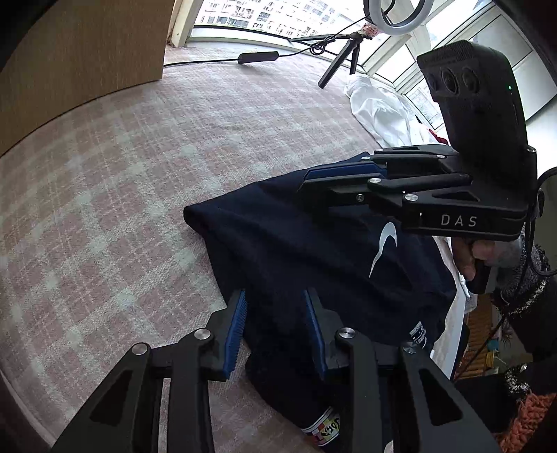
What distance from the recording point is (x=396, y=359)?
0.063m

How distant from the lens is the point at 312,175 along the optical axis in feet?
0.479

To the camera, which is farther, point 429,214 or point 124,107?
point 124,107

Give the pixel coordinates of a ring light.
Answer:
[397, 13]

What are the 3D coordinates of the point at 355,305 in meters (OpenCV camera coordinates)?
(0.068, 0.060, 0.166)

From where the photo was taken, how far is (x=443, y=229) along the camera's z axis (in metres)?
0.090

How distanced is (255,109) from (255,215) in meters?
0.166

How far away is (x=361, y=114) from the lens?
1.205 ft

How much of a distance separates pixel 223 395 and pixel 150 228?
127 millimetres

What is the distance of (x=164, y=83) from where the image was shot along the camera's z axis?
7.47 inches

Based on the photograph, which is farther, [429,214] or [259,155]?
[259,155]

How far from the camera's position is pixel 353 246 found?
7.20 inches

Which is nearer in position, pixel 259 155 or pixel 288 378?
pixel 288 378

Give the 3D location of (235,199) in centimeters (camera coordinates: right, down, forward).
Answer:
(-3.1, -2.7, 15.9)

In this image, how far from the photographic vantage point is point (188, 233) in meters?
0.147

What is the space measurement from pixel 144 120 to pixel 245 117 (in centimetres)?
11.5

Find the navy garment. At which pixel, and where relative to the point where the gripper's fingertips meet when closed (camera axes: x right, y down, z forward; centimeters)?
(313,244), offset (2.9, -2.8, 3.4)

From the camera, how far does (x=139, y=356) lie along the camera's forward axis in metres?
0.058

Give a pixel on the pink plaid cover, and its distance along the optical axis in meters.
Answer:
(122,174), 0.135 meters

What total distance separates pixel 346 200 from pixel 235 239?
0.257 feet
